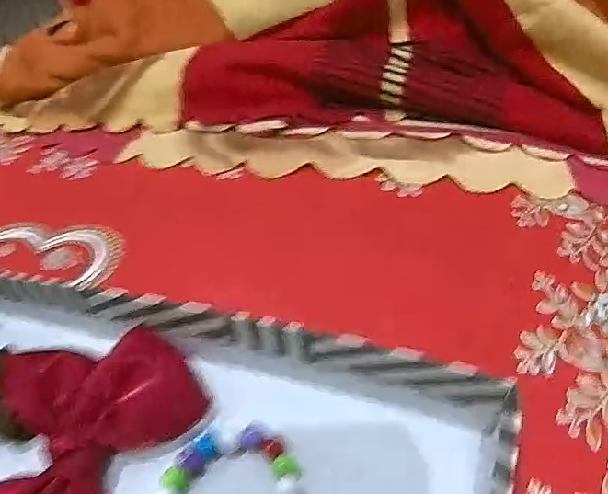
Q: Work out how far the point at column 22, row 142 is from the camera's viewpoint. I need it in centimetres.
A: 40.7
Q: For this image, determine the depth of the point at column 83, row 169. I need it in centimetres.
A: 36.2
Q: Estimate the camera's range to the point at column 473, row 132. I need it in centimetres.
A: 33.9
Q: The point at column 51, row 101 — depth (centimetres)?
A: 41.7
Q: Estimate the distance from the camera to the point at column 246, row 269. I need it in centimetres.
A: 28.2
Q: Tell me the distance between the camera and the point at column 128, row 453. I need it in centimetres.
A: 20.9
